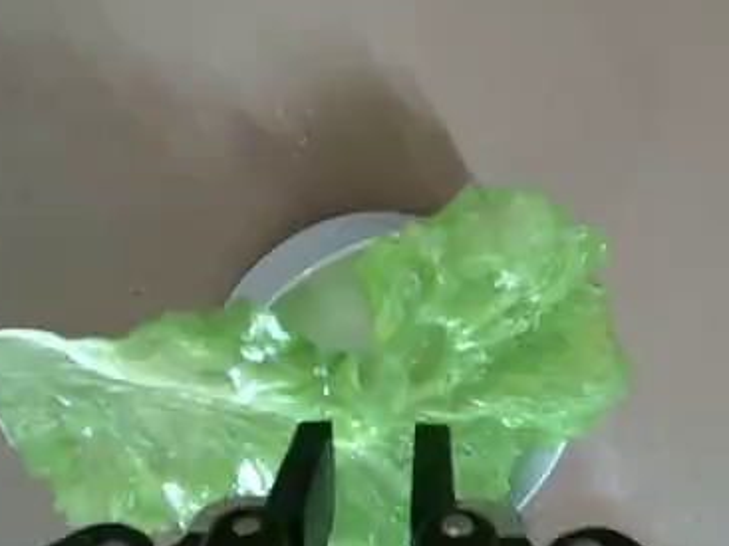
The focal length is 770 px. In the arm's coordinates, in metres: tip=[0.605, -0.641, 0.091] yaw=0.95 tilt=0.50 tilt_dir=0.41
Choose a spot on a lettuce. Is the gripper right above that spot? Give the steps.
Lettuce: at (376, 362)
Going straight down, the gripper lands at: (364, 443)
Offset right in the picture ≈ 0.006 m
Offset up in the picture ≈ 0.014 m
Picture right, in the arm's axes = (cos(yaw), sin(yaw)) = (cos(0.95), sin(0.95)) = (0.582, 0.813)
Picture up, in the arm's axes = (-sin(yaw), cos(yaw)) = (-0.813, 0.582)
Move = offset right × picture right + offset up × picture up = 0.006 × (0.582, 0.813) + 0.014 × (-0.813, 0.582) = (-0.008, 0.013) m
New position = tip + move = (0.605, -0.641) + (-0.008, 0.013) = (0.597, -0.628) m
Length of the move = √((-0.008)² + 0.013²) = 0.015 m
Lined up (within 0.02 m)? 0.015 < 0.02, so yes
